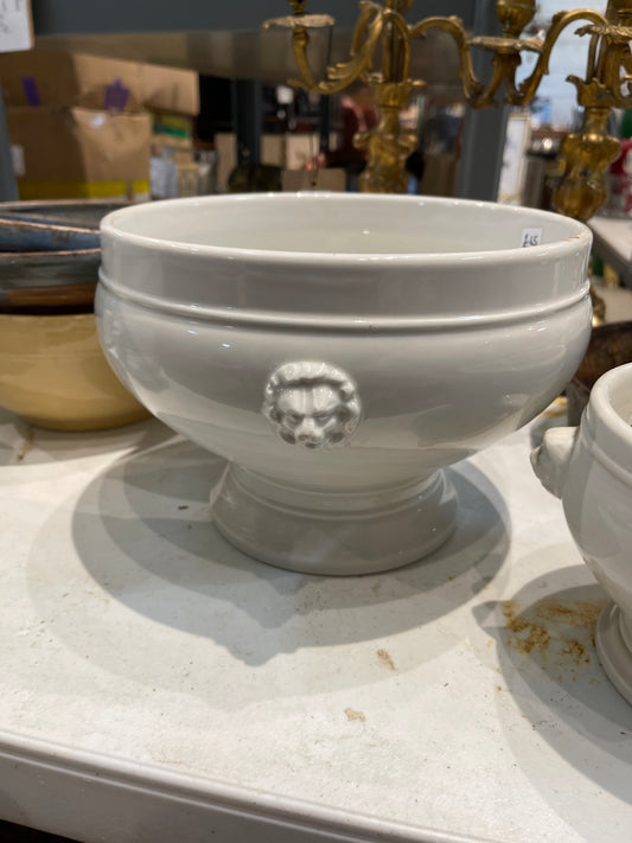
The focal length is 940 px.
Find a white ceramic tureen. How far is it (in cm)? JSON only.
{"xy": [342, 353], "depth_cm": 44.0}
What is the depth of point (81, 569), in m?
0.564
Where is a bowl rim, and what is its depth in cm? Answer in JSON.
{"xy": [350, 259], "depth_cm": 43.0}
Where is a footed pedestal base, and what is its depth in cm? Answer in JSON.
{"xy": [332, 522], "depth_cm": 55.8}
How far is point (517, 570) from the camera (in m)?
0.571
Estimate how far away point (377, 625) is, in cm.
52.4
